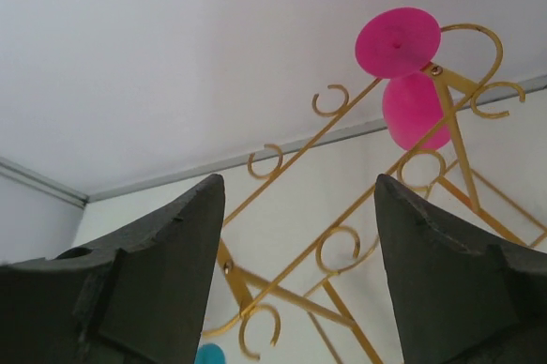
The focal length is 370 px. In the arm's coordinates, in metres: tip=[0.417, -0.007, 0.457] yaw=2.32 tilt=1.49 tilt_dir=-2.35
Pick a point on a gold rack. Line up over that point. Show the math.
Gold rack: at (445, 78)
Going straight down, the gripper lands at: (451, 318)
Error right in the picture: about 0.067 m
Error up in the picture: about 0.130 m
Picture right, in the arm's axes = (cos(yaw), sin(yaw)) = (cos(2.32), sin(2.32)) = (-0.681, 0.732)
Picture up, in the arm's axes = (-sin(yaw), cos(yaw)) = (-0.732, -0.681)
Move = error right * picture right + error up * picture up = 0.067 * (-0.681, 0.732) + 0.130 * (-0.732, -0.681) = (-0.141, -0.039) m
New position = tip + move = (0.417, -0.007) + (-0.141, -0.039) = (0.276, -0.046) m
Distance to move = sqrt((-0.141)^2 + (-0.039)^2) = 0.146 m
Lined up to begin with (within 0.02 m)? 0.146 >= 0.02, so no
